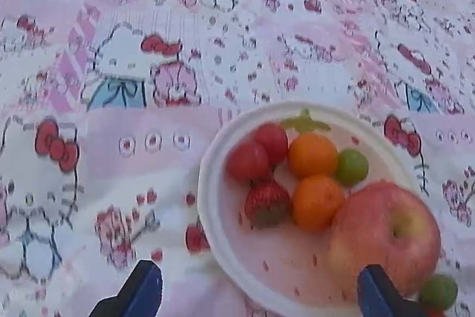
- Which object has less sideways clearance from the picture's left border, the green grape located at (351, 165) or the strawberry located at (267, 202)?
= the strawberry
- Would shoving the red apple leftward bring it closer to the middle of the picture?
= yes
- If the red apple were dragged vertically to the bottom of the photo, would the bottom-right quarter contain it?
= yes
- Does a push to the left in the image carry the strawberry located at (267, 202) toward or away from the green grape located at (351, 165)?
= away from
